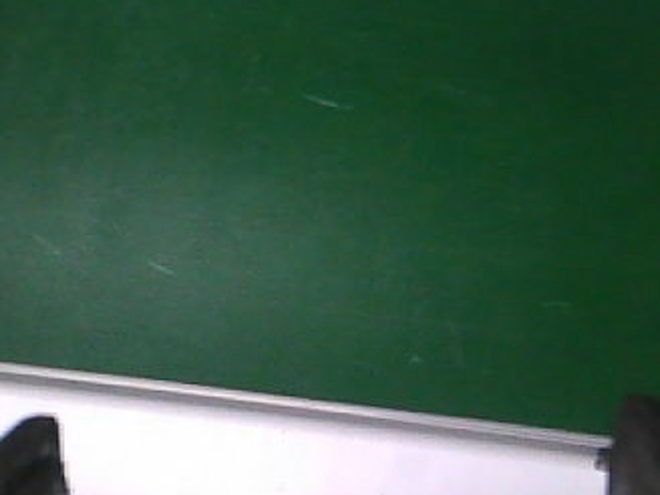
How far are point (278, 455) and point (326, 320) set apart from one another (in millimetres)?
71

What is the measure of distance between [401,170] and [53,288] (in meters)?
0.098

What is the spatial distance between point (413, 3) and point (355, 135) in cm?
4.3

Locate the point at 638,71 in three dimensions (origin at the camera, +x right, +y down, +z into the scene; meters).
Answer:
(0.084, -0.048, 0.267)

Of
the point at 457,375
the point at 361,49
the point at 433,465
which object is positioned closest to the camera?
the point at 457,375

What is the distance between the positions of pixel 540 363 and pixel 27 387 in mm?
176

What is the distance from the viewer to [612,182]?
260mm

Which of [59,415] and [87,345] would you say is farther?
[59,415]

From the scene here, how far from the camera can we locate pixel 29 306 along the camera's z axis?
0.264 meters

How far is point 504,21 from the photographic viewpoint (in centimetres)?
27.3

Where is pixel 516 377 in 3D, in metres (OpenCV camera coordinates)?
(0.047, 0.032, 0.250)

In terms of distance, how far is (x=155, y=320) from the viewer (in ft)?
0.855

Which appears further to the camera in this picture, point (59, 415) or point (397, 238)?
point (59, 415)

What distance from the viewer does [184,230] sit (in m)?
0.266

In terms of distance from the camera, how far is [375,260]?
0.260 m

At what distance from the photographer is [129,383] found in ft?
0.849

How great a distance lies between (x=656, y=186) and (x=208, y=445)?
156 mm

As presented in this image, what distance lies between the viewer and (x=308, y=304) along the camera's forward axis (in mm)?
259

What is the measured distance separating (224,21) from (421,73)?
0.058 metres

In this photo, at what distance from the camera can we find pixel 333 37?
27.6 cm

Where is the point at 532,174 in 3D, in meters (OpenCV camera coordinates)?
(0.054, -0.020, 0.263)

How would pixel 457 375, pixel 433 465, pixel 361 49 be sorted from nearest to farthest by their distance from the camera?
1. pixel 457 375
2. pixel 361 49
3. pixel 433 465

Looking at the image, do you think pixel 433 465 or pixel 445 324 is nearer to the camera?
pixel 445 324
